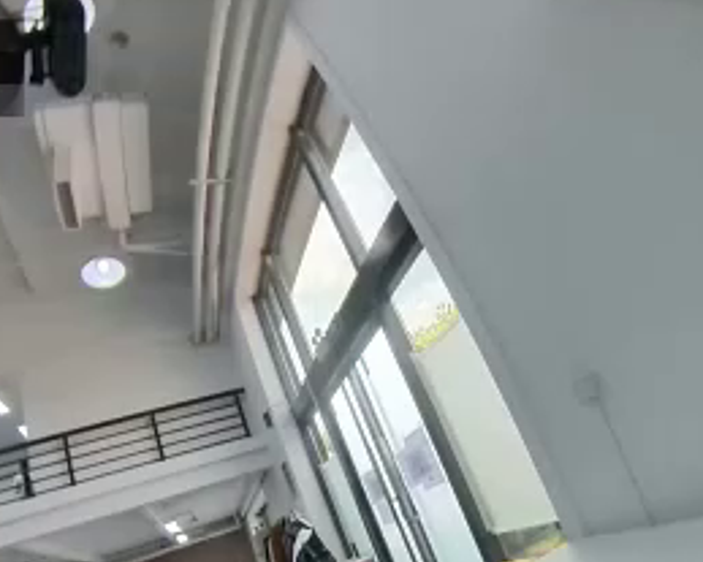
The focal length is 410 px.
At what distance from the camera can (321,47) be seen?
2.80 m

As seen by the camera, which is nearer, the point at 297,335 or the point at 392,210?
the point at 392,210

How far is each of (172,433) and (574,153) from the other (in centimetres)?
579.4

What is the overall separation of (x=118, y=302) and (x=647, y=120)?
702.2cm

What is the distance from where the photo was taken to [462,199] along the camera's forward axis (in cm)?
178.2

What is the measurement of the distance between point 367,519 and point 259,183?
11.918ft

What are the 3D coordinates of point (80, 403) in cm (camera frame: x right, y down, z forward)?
(-396.2, 152.7, 520.8)

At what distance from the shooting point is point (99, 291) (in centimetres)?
631.1

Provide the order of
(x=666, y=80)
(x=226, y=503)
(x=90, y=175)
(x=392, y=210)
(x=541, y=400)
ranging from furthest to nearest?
(x=226, y=503) > (x=90, y=175) > (x=392, y=210) > (x=541, y=400) > (x=666, y=80)

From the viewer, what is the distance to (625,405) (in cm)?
112.2

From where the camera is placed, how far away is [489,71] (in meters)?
1.58

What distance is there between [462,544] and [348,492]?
173.1 centimetres

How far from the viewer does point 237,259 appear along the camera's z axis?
17.249 ft

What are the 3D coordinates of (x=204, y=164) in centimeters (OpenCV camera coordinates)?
(-150.6, -125.6, 434.5)

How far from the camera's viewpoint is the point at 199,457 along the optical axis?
16.687 feet

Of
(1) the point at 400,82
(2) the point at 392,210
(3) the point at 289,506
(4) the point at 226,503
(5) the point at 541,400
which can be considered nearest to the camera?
(5) the point at 541,400

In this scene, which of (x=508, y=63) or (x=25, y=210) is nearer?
(x=508, y=63)

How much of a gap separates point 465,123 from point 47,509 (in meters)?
6.10

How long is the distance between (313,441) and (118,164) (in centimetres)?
384.2

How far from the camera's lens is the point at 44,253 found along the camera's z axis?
17.299ft

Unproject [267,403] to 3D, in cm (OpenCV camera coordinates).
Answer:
(-107.3, 148.5, 493.6)

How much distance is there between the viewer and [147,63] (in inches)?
154.27
